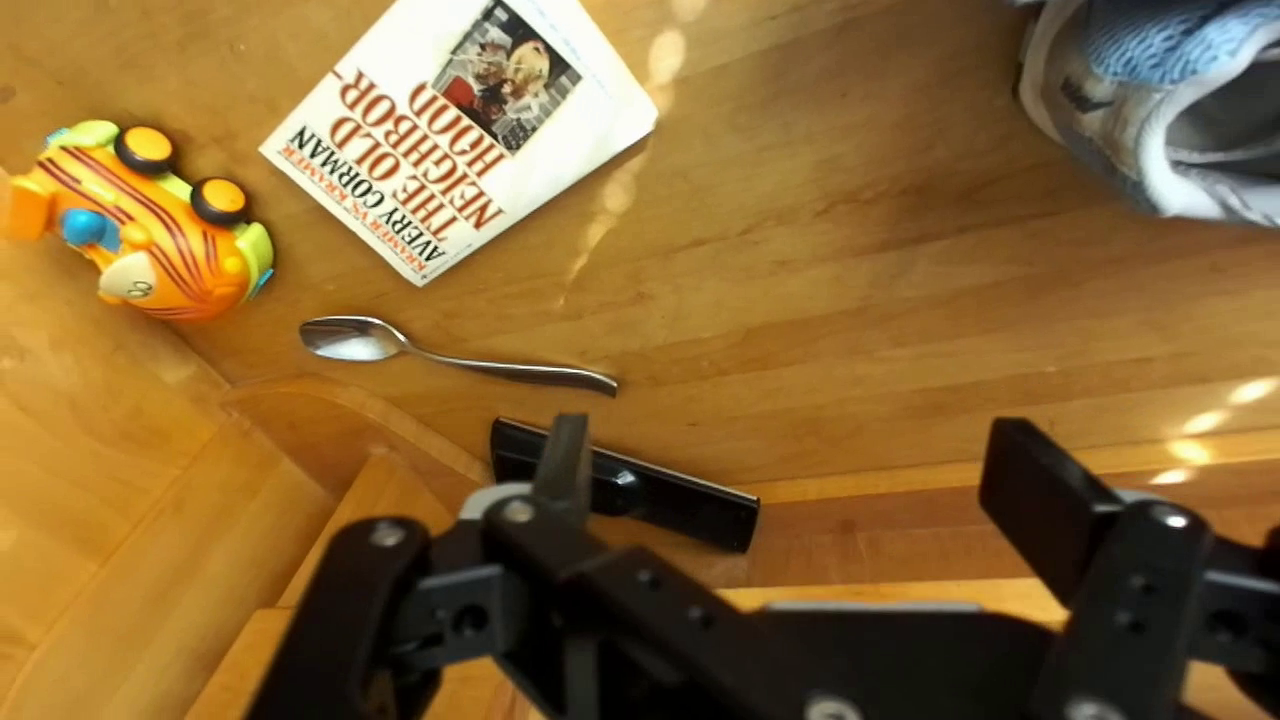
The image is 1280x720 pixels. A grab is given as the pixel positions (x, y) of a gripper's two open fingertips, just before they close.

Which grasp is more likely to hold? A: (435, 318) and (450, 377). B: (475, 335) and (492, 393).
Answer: A

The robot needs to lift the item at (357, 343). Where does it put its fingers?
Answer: [[370, 285], [392, 375]]

